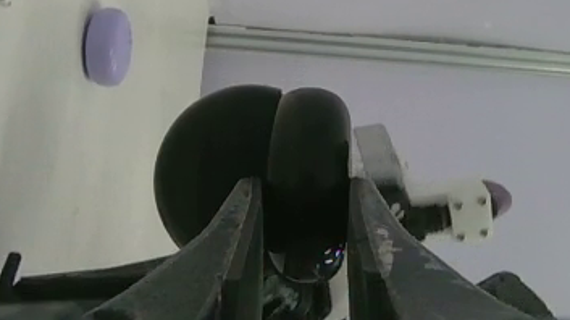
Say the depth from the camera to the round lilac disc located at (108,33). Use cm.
I'd estimate 38.0 cm.

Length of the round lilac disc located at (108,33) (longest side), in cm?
It comes to about 4.7 cm.

